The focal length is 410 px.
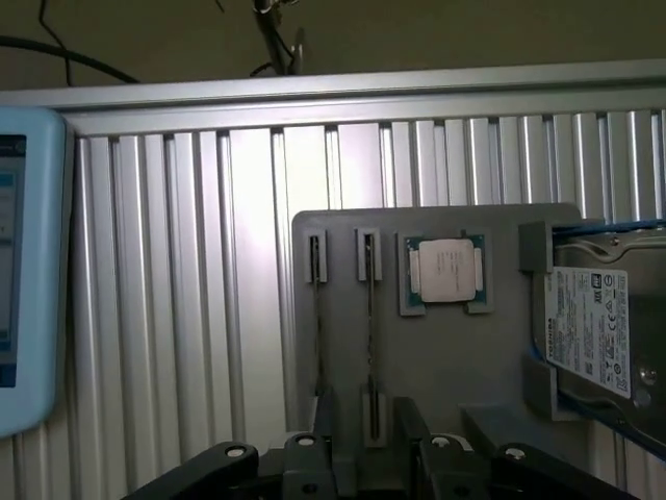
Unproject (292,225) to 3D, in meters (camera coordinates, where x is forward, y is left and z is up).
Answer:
(0.293, 0.028, 0.021)

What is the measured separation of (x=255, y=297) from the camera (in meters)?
0.30

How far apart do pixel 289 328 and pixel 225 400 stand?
71 mm

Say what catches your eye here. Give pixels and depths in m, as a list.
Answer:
- grey holder [458, 375]: 0.291 m
- slatted worktop [187, 311]: 0.300 m
- processor [444, 268]: 0.278 m

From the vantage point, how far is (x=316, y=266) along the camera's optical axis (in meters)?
0.27

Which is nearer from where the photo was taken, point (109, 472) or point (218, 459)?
point (218, 459)

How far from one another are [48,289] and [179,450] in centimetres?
14.5

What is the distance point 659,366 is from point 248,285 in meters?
0.24

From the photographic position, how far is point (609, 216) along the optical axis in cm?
30.1

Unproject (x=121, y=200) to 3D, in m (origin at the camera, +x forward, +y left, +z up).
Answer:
(0.304, 0.157, 0.041)

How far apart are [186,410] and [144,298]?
89 millimetres

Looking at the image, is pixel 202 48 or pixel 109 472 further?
pixel 202 48

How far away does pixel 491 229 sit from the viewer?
289mm

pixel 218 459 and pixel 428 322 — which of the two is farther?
pixel 428 322

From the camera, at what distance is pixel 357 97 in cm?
30.7

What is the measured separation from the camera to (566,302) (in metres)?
0.24

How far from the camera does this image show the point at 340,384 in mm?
289

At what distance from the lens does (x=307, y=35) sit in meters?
1.16
